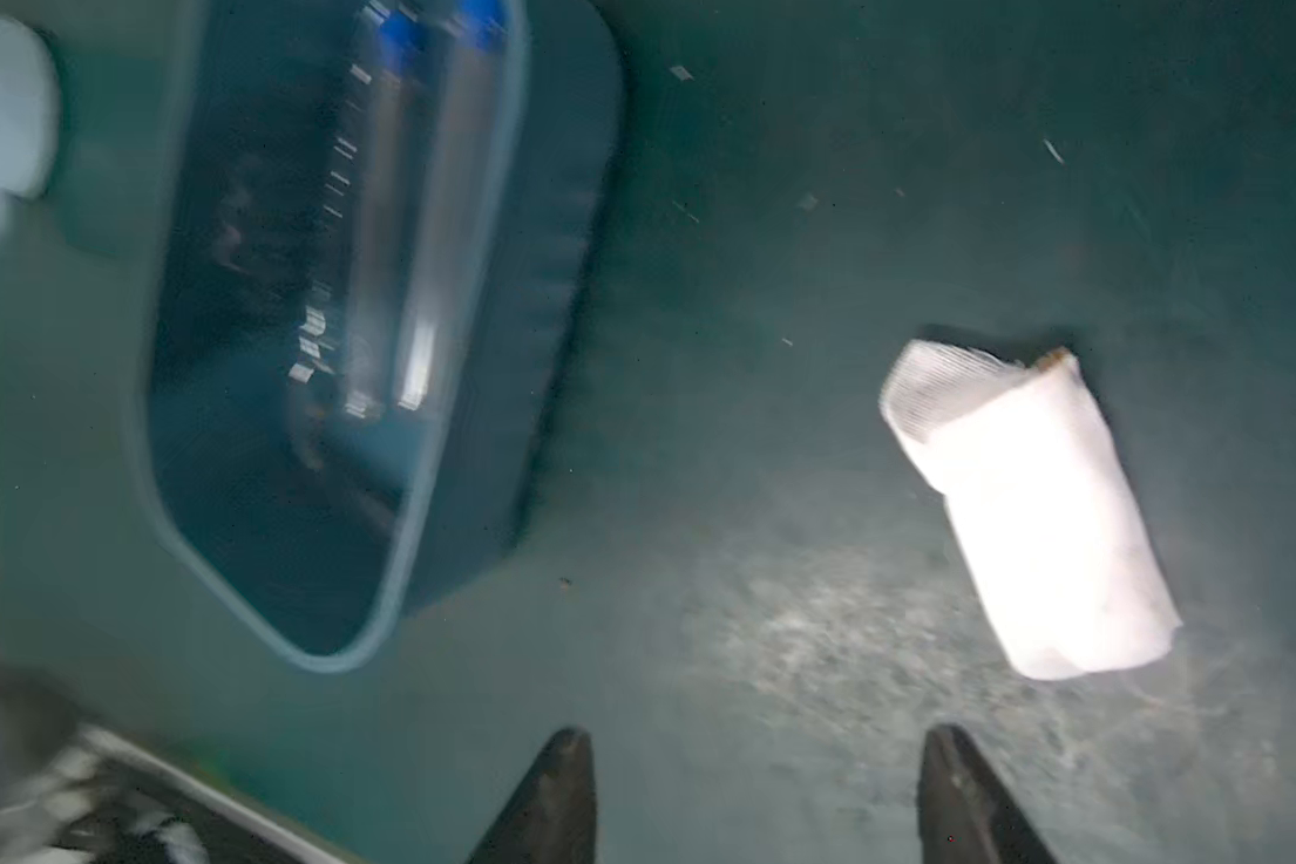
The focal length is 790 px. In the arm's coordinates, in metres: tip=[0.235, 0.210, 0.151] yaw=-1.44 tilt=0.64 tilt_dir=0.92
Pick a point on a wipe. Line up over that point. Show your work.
Wipe: at (1030, 509)
Where the gripper would land: (996, 520)
Gap right in the picture ≈ 0.009 m
Gap up in the picture ≈ 0.004 m
Picture right, in the arm's axes = (cos(yaw), sin(yaw)) = (cos(-1.44), sin(-1.44)) = (0.130, -0.991)
Picture up, in the arm's axes = (-sin(yaw), cos(yaw)) = (0.991, 0.130)
Move = gap right × picture right + gap up × picture up = 0.009 × (0.130, -0.991) + 0.004 × (0.991, 0.130) = (0.005, -0.008) m
New position = tip + move = (0.235, 0.210) + (0.005, -0.008) = (0.240, 0.202) m
Length of the move = √(0.005² + (-0.008)²) = 0.009 m
Already lined up (within 0.02 m)? 0.009 < 0.02, so yes
